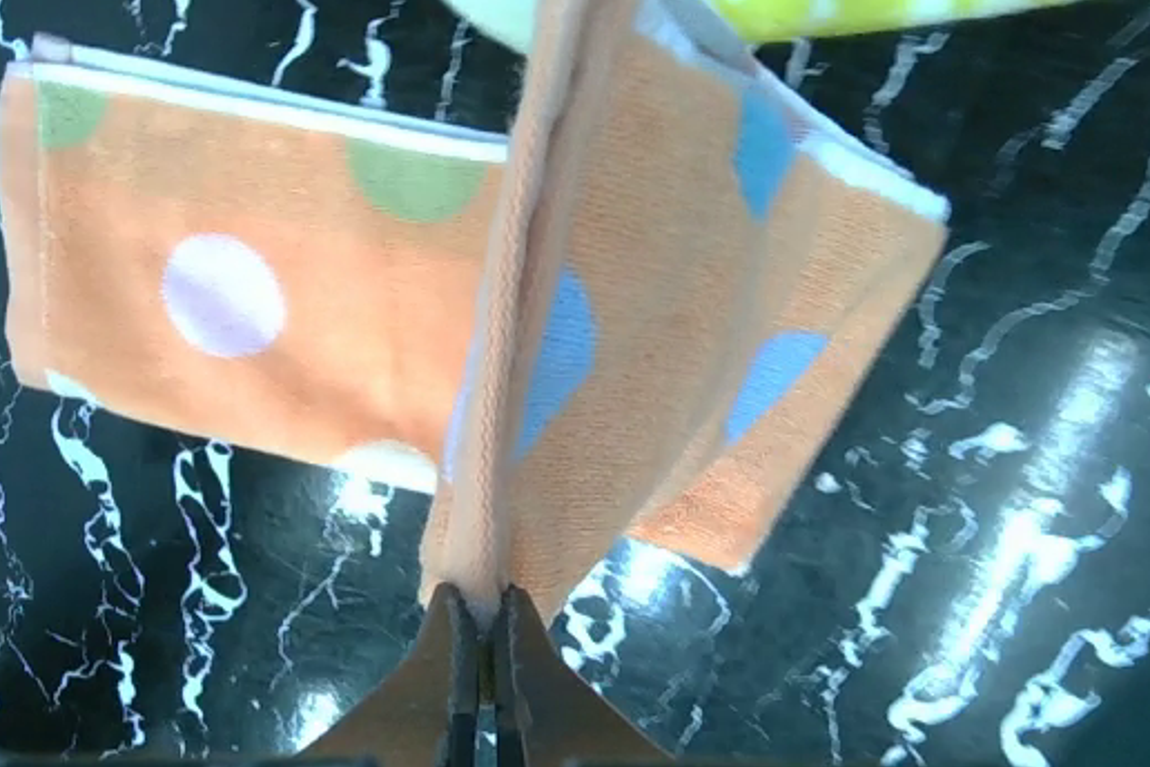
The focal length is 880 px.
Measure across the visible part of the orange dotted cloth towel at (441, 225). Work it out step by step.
Actual span ≈ 26.6 cm
Edges: (111, 56), (831, 424)
Apparent span = sqrt((831 - 111)^2 + (424 - 56)^2) = 809 px
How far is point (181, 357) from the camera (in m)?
0.321
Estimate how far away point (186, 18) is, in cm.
28.3
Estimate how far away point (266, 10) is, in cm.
27.7
